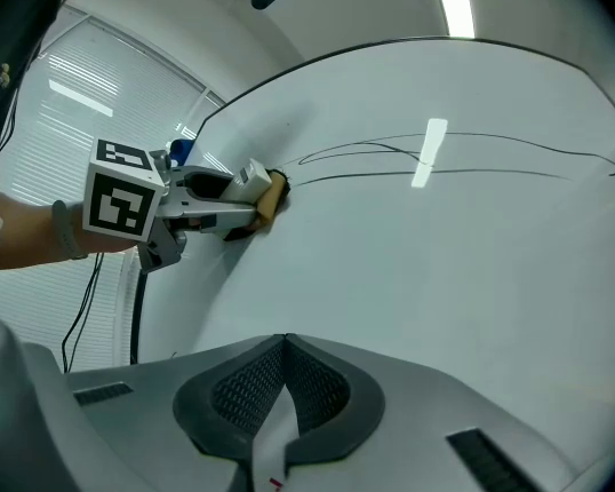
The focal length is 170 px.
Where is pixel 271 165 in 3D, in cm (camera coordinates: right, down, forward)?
(-5.3, -12.2, 24.3)

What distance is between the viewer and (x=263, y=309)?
0.597ft

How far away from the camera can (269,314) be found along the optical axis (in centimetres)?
17.7

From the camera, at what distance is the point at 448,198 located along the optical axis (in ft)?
0.43

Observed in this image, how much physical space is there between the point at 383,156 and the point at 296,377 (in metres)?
0.21

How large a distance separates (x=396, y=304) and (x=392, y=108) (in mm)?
238

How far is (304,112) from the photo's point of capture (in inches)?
9.76

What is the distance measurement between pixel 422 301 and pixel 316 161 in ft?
0.63

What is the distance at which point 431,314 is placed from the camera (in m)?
0.12

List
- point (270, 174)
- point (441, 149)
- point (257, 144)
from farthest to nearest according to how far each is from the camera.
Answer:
1. point (257, 144)
2. point (270, 174)
3. point (441, 149)

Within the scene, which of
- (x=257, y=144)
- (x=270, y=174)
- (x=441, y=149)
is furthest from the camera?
(x=257, y=144)

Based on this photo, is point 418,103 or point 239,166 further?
point 239,166

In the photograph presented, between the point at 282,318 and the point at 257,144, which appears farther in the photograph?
the point at 257,144

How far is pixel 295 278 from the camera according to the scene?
17.7cm

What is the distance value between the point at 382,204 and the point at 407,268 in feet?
0.21

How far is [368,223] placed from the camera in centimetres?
16.0

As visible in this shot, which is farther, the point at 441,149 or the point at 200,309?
the point at 200,309

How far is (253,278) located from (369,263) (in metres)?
0.13

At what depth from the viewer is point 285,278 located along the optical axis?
0.596 ft

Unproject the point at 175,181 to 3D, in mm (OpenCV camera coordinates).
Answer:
(-162, -80, 171)

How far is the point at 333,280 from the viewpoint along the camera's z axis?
0.524 ft

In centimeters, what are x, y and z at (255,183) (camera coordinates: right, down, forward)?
(-6.0, -7.3, 18.9)

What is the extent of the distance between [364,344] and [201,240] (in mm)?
285
